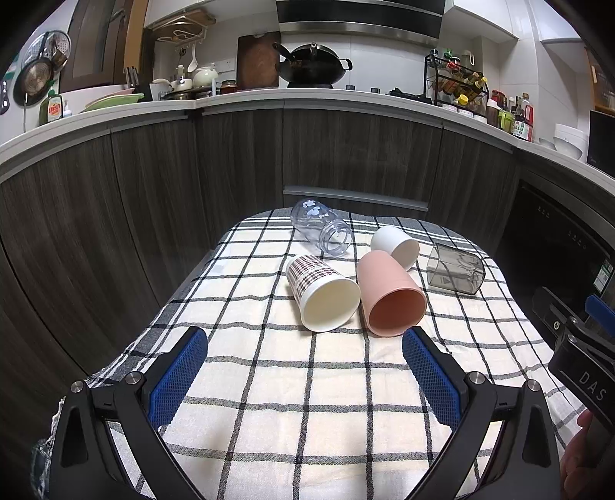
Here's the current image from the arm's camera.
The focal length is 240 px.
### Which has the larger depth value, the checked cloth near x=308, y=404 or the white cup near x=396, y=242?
The white cup.

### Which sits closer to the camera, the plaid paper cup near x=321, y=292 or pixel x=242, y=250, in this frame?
The plaid paper cup near x=321, y=292.

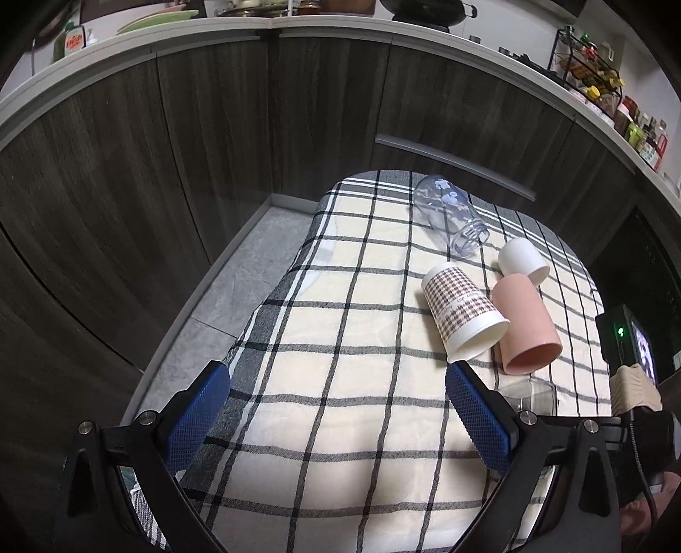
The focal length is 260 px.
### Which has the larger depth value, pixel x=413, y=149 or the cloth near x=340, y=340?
Pixel x=413, y=149.

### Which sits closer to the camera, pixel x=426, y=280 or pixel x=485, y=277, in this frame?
Pixel x=426, y=280.

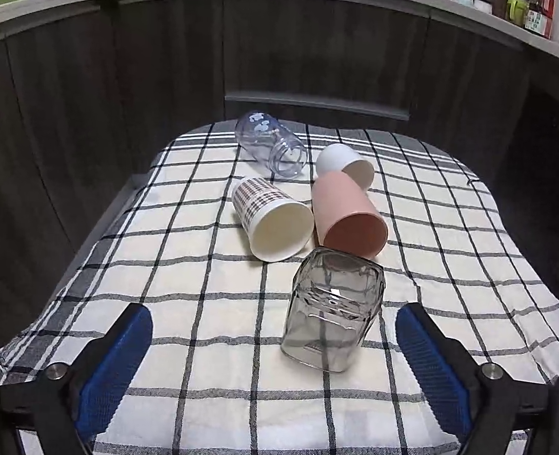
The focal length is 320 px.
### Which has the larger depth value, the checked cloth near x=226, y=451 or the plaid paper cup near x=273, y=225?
The plaid paper cup.

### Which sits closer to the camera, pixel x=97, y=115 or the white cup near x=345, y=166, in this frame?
The white cup near x=345, y=166.

